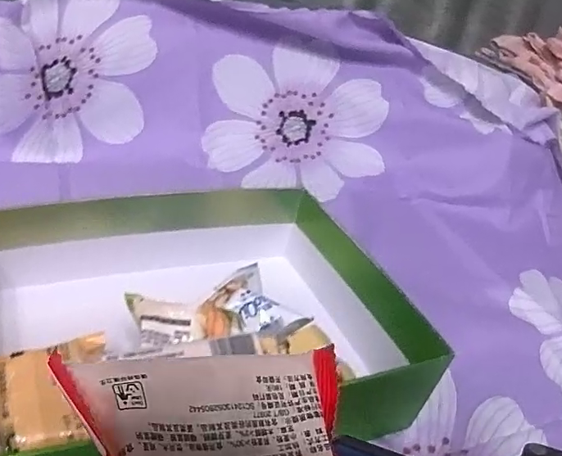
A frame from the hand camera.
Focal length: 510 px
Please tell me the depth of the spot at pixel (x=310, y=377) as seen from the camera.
0.141 meters.

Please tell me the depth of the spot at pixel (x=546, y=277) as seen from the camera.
0.584 meters.

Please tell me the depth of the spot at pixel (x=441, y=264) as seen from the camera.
0.512 meters.

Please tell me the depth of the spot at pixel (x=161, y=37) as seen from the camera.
0.581 meters.

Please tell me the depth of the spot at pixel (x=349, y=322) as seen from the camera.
0.374 meters.

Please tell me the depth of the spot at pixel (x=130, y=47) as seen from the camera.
0.570 meters.

